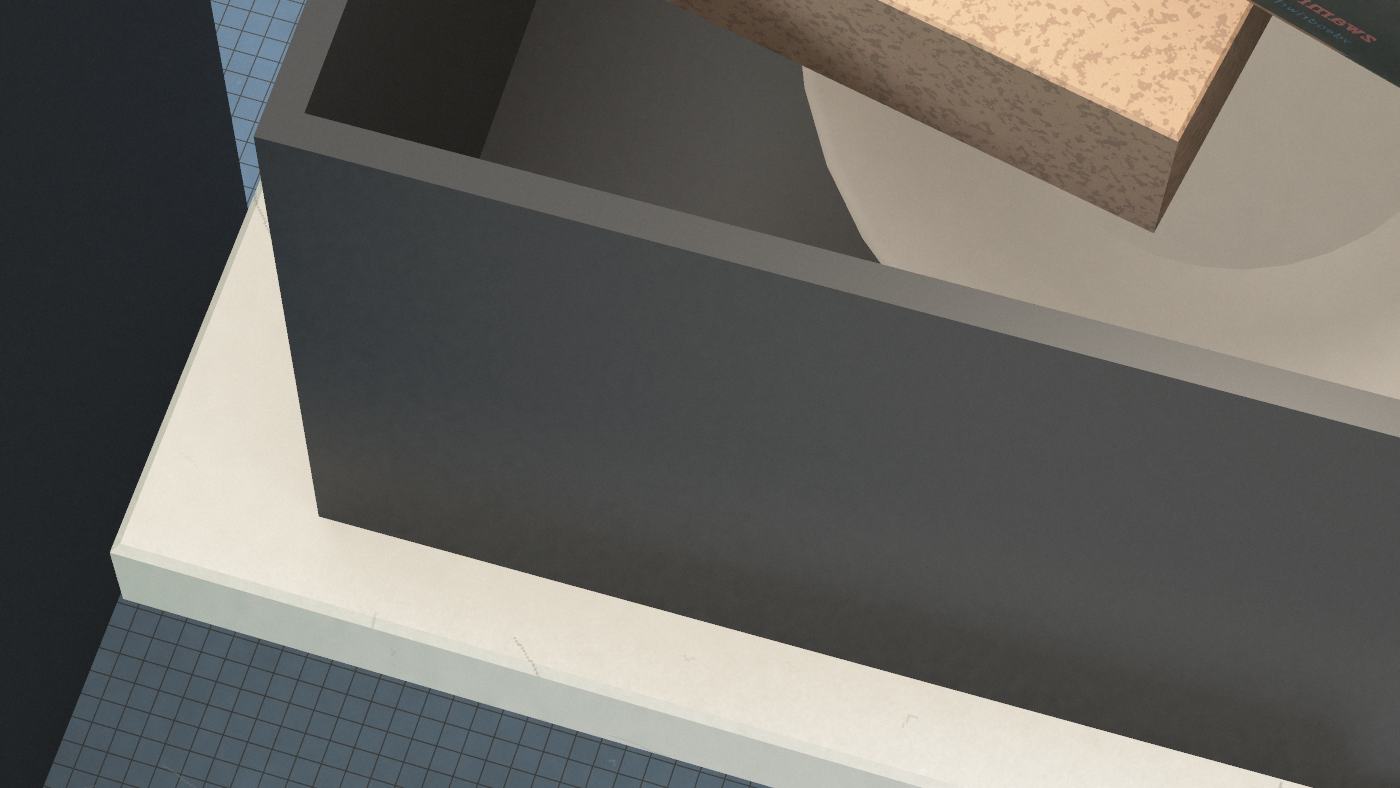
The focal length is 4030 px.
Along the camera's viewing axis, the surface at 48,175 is 1613 mm out.
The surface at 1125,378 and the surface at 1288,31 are 174 mm apart.
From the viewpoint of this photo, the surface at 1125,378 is 729 mm away.
